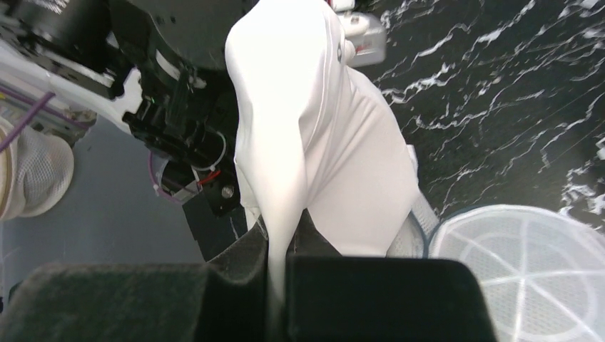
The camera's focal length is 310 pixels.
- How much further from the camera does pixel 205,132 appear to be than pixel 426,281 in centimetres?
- Measured from the camera, pixel 205,132 sits behind pixel 426,281 by 38.0 cm.
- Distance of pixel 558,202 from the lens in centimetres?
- The range from the camera to pixel 558,202 is 30.3 cm.
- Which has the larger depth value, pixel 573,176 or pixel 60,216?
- Between pixel 573,176 and pixel 60,216, the one lying at greater depth is pixel 60,216.
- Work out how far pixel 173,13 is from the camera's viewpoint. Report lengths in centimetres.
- Pixel 173,13 sits 14.6 cm from the camera.
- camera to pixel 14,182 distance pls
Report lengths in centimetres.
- The distance from the camera to pixel 14,182 is 48.8 cm.
